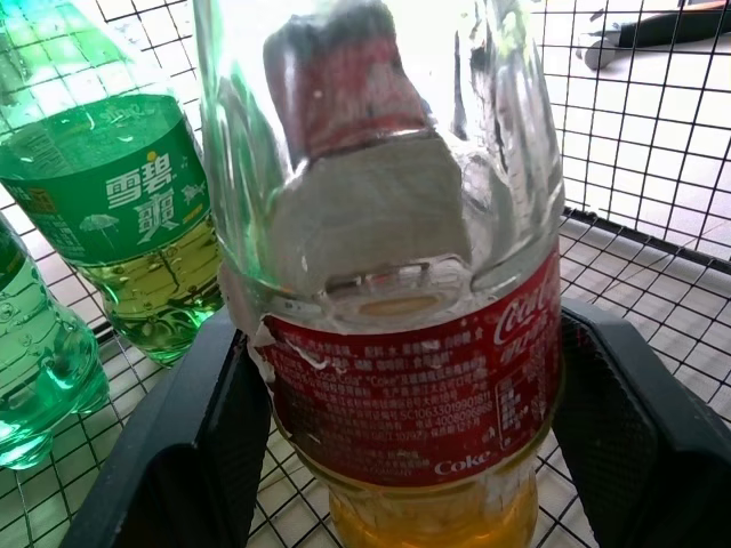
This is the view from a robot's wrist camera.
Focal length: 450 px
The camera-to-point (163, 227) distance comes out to 0.146 m.
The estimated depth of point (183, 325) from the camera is 0.173 m.
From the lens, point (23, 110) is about 0.122 m away.
